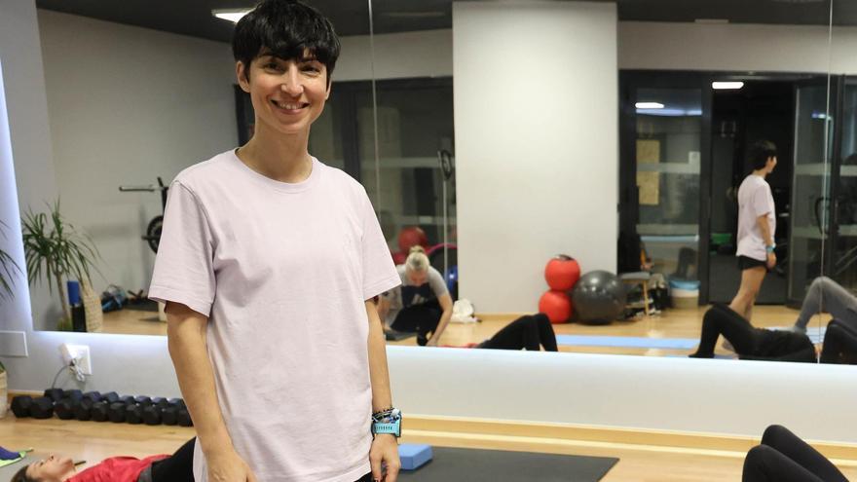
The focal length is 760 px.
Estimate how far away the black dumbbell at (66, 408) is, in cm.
383.2
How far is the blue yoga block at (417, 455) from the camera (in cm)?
300.2
